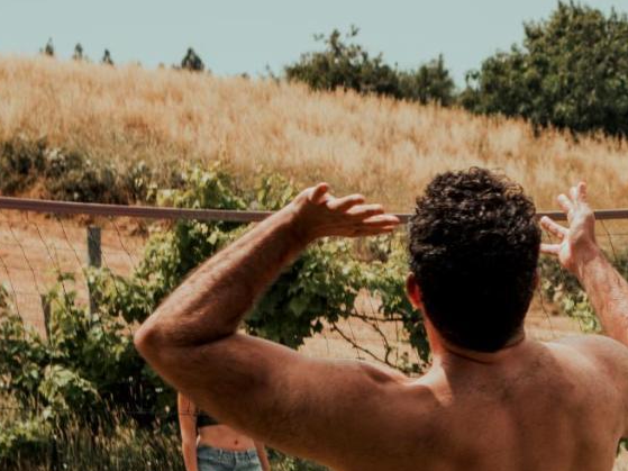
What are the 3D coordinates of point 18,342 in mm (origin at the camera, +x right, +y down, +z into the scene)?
(-2121, 763, 10576)

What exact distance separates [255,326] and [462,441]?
25.3 ft

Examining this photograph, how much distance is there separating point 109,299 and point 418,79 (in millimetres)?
34085

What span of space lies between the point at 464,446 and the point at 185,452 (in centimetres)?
516

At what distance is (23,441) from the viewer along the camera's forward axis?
10.3 metres

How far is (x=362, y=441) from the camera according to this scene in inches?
99.8

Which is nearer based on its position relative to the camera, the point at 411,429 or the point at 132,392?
the point at 411,429

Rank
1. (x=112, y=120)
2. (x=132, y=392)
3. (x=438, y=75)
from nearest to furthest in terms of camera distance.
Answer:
1. (x=132, y=392)
2. (x=112, y=120)
3. (x=438, y=75)

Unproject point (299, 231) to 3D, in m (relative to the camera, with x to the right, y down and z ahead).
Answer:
(-0.03, -0.01, 2.54)

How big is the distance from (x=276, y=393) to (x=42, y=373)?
8.35m

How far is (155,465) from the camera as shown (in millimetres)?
10402

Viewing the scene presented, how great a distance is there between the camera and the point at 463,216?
2579 mm

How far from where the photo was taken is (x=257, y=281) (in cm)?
249

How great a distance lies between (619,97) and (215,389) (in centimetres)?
4180

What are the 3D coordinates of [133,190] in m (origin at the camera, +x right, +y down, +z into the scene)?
(-2.67, -0.67, 21.55)

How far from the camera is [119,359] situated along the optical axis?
10485 millimetres

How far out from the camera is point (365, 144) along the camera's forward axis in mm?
26016

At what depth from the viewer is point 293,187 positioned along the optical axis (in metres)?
10.9

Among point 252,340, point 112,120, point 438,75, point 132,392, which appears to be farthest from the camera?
point 438,75

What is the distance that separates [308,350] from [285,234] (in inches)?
365

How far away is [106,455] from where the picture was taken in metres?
10.4

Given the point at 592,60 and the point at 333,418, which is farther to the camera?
the point at 592,60

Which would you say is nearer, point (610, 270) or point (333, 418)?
point (333, 418)
